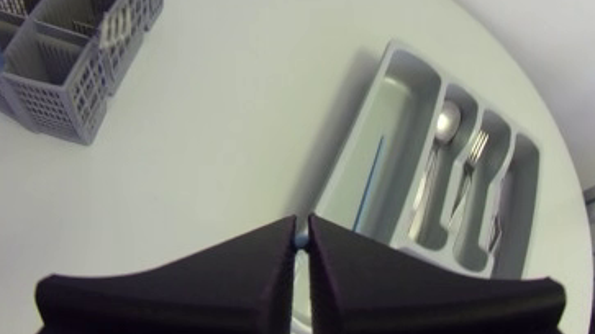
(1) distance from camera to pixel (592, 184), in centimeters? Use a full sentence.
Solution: Pixel (592, 184) sits 79 cm from the camera.
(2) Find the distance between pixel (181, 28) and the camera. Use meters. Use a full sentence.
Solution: The depth of pixel (181, 28) is 0.42 m.
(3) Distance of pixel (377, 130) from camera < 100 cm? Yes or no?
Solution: yes
